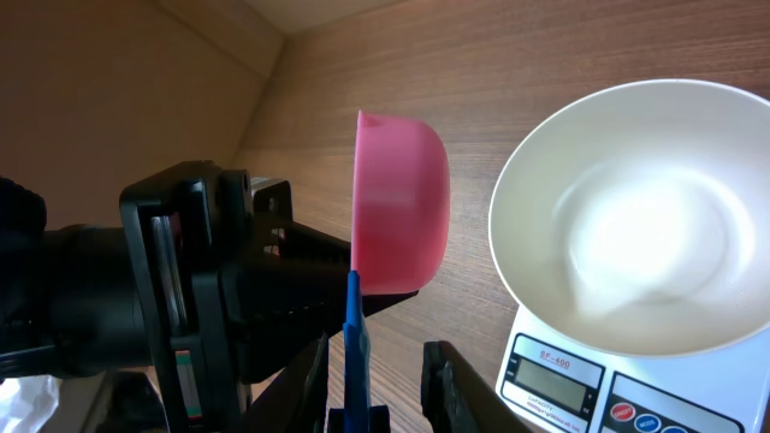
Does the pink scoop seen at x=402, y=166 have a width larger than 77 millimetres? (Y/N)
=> N
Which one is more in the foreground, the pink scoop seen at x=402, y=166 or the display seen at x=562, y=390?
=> Looks like the pink scoop.
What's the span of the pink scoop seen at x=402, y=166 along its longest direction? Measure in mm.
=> 62 millimetres, roughly.
